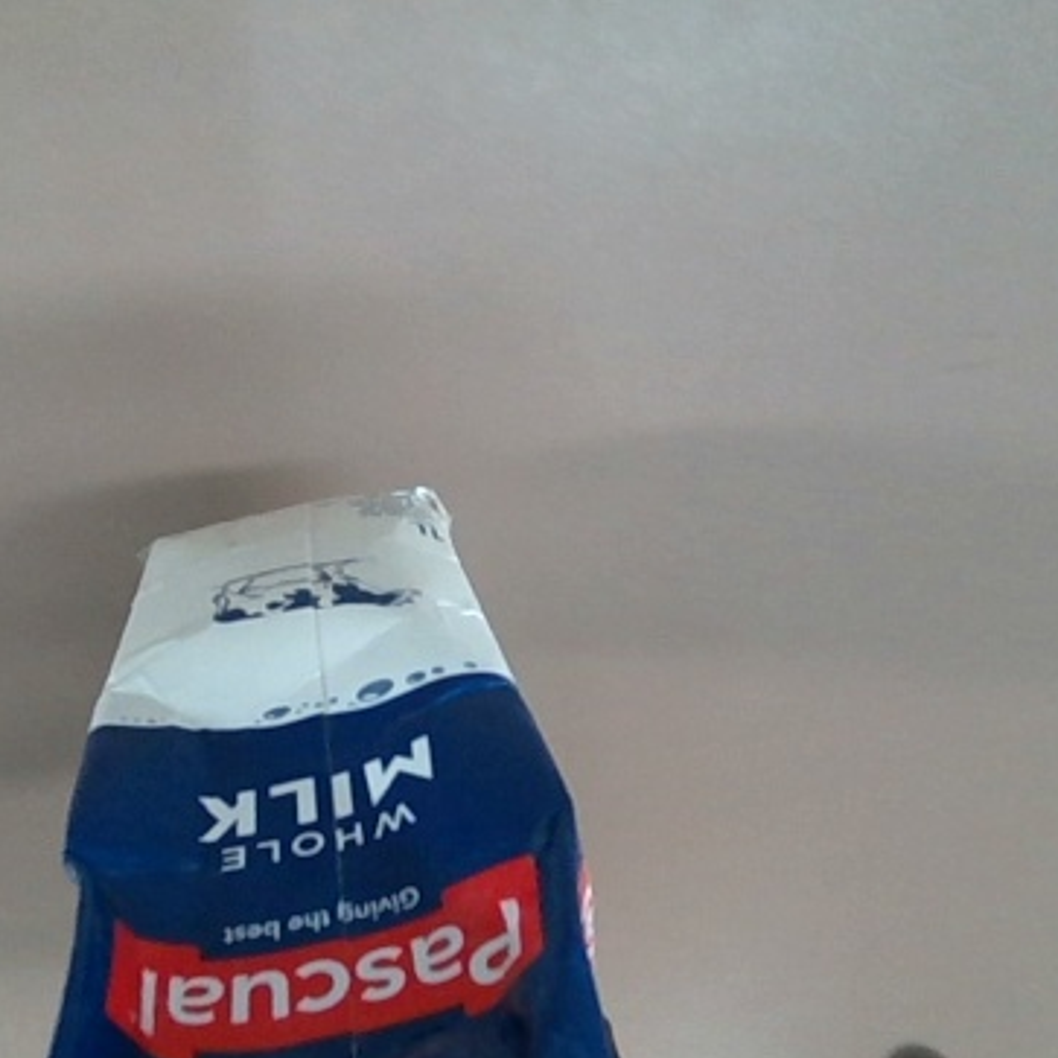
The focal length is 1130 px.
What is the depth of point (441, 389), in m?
0.40
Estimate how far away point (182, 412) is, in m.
0.40
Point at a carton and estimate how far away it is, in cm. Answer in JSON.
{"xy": [327, 913], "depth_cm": 12.7}
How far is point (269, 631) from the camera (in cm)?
18.6
